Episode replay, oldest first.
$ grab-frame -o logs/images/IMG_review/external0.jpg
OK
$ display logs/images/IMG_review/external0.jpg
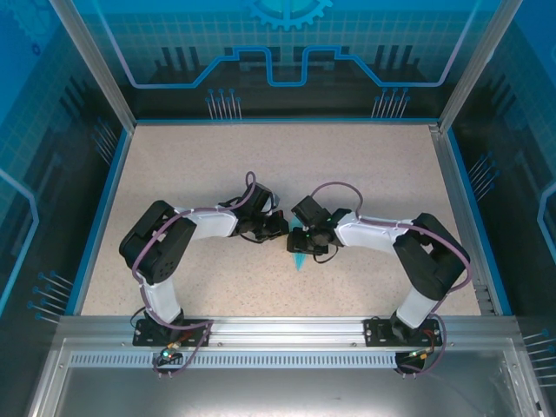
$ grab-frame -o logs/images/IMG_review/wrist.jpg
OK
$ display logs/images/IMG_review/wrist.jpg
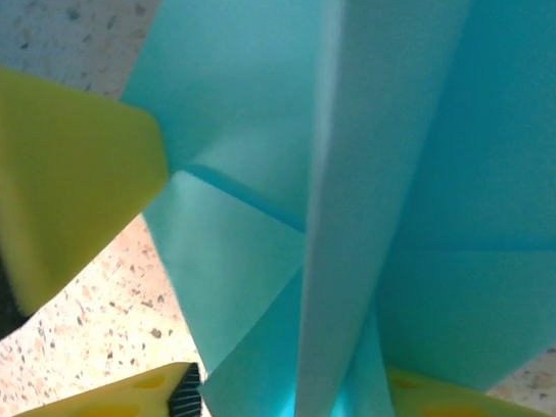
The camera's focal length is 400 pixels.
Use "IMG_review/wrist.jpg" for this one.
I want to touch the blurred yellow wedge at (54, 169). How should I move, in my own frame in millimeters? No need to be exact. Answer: left 32 mm, up 55 mm, back 13 mm
